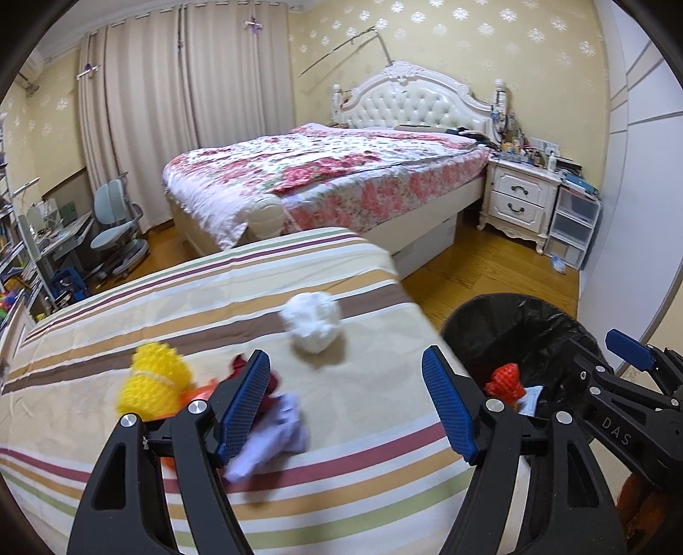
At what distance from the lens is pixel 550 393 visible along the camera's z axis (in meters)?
0.309

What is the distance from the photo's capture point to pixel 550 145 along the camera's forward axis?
1.310 m

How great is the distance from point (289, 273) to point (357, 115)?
274.2cm

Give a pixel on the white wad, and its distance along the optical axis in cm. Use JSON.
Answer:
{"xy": [312, 320], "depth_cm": 20.4}

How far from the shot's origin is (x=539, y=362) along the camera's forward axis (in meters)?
0.339

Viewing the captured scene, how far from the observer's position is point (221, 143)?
7.618ft

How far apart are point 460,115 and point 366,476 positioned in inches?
93.03

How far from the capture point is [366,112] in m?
2.270

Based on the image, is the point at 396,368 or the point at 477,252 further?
the point at 477,252

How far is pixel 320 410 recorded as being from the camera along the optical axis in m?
0.172

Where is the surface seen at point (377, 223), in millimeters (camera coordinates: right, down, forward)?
(113, -226, 912)

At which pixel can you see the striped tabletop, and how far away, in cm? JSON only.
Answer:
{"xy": [128, 325], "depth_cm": 24.8}

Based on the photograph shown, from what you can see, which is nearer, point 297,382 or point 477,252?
point 297,382

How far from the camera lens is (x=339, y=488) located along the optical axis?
0.409 ft

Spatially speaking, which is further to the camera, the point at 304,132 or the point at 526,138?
the point at 304,132

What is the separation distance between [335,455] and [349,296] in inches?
6.39

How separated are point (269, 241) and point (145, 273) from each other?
6.181ft

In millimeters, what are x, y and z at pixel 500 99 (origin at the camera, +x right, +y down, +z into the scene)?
(1190, -1438, 1345)

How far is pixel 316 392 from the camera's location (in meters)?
0.184
